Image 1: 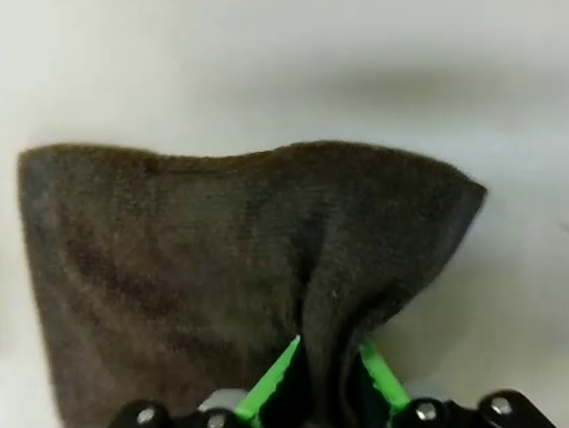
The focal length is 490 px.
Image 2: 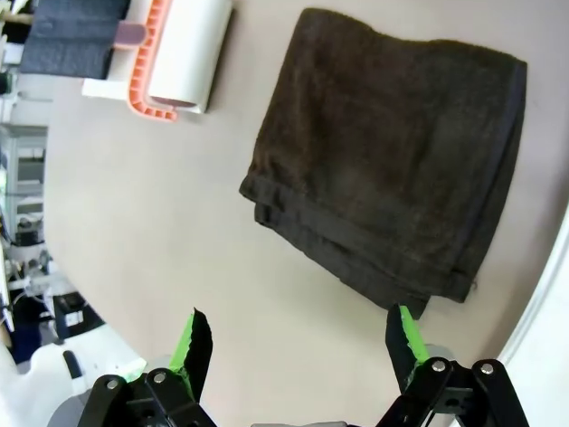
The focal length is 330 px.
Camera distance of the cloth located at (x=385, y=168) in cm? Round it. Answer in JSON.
{"answer_cm": 20}
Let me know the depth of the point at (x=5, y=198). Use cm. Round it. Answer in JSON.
{"answer_cm": 135}
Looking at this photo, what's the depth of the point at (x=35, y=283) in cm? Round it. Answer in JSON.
{"answer_cm": 165}
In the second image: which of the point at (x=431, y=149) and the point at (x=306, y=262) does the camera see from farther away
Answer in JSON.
{"answer": "point at (x=306, y=262)"}
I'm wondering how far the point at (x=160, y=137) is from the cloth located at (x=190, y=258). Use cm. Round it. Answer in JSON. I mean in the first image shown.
{"answer_cm": 4}
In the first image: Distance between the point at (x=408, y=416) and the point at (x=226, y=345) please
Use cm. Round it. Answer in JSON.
{"answer_cm": 7}
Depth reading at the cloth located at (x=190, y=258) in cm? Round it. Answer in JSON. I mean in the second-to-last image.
{"answer_cm": 15}
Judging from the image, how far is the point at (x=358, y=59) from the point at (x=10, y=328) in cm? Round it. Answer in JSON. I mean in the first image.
{"answer_cm": 17}
